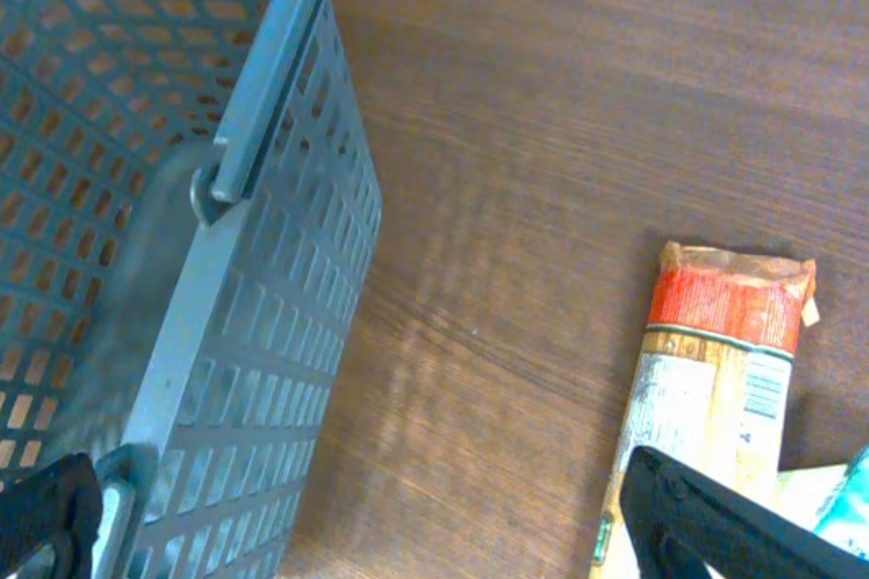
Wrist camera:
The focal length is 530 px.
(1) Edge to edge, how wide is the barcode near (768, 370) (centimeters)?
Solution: 2.6 cm
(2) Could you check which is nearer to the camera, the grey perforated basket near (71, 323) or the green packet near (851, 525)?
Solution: The green packet
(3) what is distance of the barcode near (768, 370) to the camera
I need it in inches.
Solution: 13.0 in
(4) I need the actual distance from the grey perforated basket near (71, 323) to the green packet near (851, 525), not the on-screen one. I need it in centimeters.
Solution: 55.1 cm
